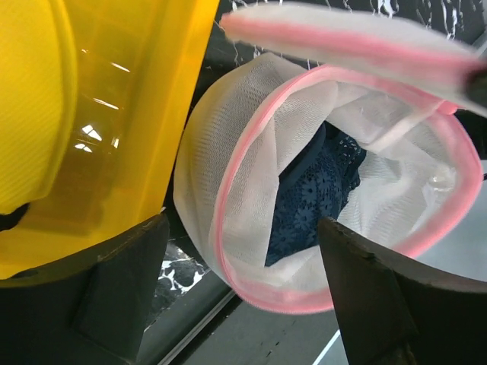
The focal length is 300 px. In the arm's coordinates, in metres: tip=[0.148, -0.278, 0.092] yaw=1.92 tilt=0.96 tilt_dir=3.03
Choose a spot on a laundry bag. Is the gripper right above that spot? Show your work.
Laundry bag: pixel (412, 204)
Going straight down, the gripper lands at: (231, 221)
Gap right in the image ≈ 0.106 m
Gap up in the image ≈ 0.007 m
Image right, in the arm's axes = (cos(yaw), sin(yaw)) = (cos(1.92), sin(1.92)) = (-0.342, 0.940)
Image up, in the arm's axes = (-sin(yaw), cos(yaw)) = (-0.940, -0.342)
Move = gap right * image right + gap up * image up = 0.106 * (-0.342, 0.940) + 0.007 * (-0.940, -0.342) = (-0.043, 0.097) m
Target = tip + move = (0.148, -0.278) + (-0.043, 0.097) = (0.105, -0.181) m
Length of the move = sqrt((-0.043)^2 + 0.097^2) = 0.106 m
Lined up (within 0.02 m)? 0.106 >= 0.02, so no
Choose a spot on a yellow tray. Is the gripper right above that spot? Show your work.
Yellow tray: pixel (139, 49)
Going straight down, the gripper lands at: (231, 221)
Gap right in the image ≈ -0.033 m
Gap up in the image ≈ 0.107 m
Image right, in the arm's axes = (cos(yaw), sin(yaw)) = (cos(1.92), sin(1.92)) = (-0.342, 0.940)
Image up, in the arm's axes = (-sin(yaw), cos(yaw)) = (-0.940, -0.342)
Move = gap right * image right + gap up * image up = -0.033 * (-0.342, 0.940) + 0.107 * (-0.940, -0.342) = (-0.089, -0.068) m
Target = tip + move = (0.148, -0.278) + (-0.089, -0.068) = (0.059, -0.346) m
Length of the move = sqrt((-0.089)^2 + (-0.068)^2) = 0.112 m
Lined up (within 0.02 m)? 0.112 >= 0.02, so no
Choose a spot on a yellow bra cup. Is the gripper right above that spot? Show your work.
Yellow bra cup: pixel (38, 60)
Going straight down, the gripper lands at: (231, 221)
Gap right in the image ≈ -0.085 m
Gap up in the image ≈ 0.073 m
Image right, in the arm's axes = (cos(yaw), sin(yaw)) = (cos(1.92), sin(1.92)) = (-0.342, 0.940)
Image up, in the arm's axes = (-sin(yaw), cos(yaw)) = (-0.940, -0.342)
Move = gap right * image right + gap up * image up = -0.085 * (-0.342, 0.940) + 0.073 * (-0.940, -0.342) = (-0.040, -0.105) m
Target = tip + move = (0.148, -0.278) + (-0.040, -0.105) = (0.108, -0.383) m
Length of the move = sqrt((-0.040)^2 + (-0.105)^2) = 0.112 m
Lined up (within 0.02 m)? 0.112 >= 0.02, so no
